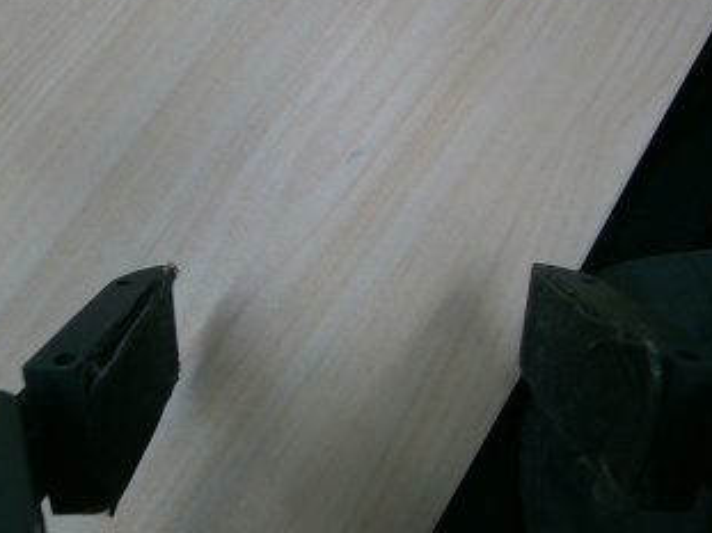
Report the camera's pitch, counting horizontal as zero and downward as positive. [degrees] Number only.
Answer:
77
